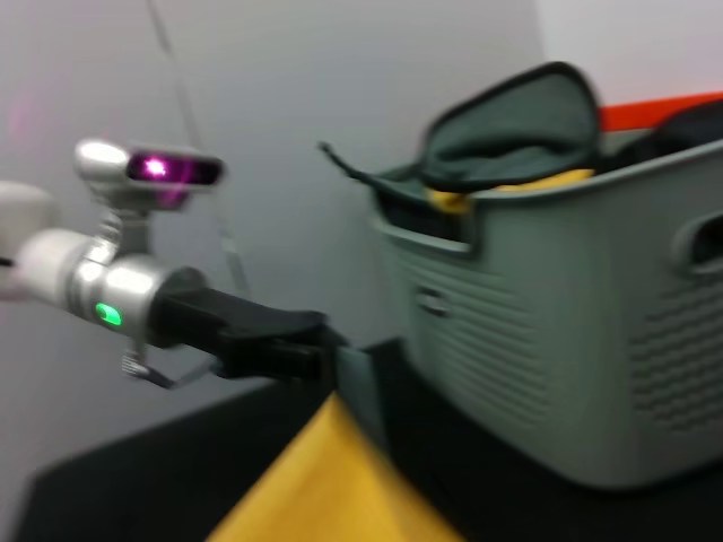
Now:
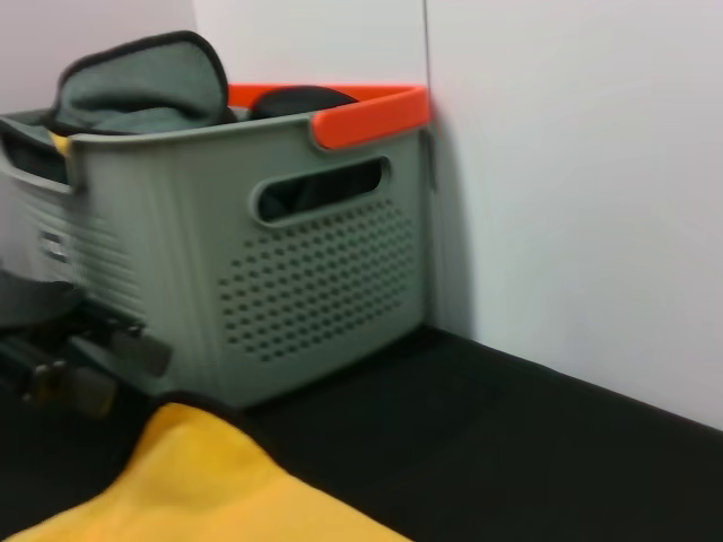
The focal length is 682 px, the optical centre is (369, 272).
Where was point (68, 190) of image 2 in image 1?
[463, 248]
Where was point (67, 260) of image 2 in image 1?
[447, 315]
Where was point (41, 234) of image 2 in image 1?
[415, 289]
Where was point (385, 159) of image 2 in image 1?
out of view
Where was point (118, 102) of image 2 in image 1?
[482, 147]
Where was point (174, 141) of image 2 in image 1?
[591, 187]
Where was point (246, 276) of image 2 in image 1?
[666, 332]
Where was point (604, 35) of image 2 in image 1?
out of view
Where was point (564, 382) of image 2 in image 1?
out of view
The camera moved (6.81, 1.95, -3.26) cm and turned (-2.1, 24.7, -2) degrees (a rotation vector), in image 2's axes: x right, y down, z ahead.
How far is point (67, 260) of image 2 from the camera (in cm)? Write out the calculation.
In image 1: (447, 315)
Lens distortion: small
Corrected for the turn = (447, 315) rotated by (2.1, -24.7, 2) degrees = (144, 288)
Disparity in x = 144 − 67 = 77 px
Pixels from centre = 144 − 369 = -225 px
Depth = (focal length × move right − pixels from centre × move ahead) ÷ disparity = (682 × 6.81 − (-225) × (-3.26)) ÷ 77 = (4644.42 − 733.5) ÷ 77 = 3910.92 ÷ 77 = 50.8 cm
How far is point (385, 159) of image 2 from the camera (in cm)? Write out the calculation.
In image 1: out of view, so can't triangulate
Estimated depth ≈ 48.5 cm
